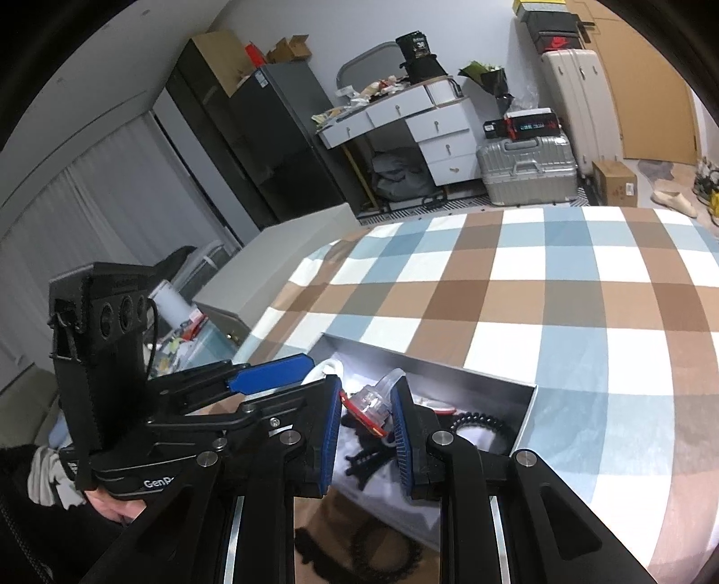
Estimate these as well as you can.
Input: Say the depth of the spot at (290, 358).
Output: Approx. 18.0 centimetres.
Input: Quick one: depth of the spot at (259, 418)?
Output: Approx. 11.8 centimetres.
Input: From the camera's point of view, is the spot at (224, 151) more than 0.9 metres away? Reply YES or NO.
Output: YES.
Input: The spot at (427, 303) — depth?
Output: Approx. 30.8 centimetres.
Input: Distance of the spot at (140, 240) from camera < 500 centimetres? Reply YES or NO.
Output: YES.
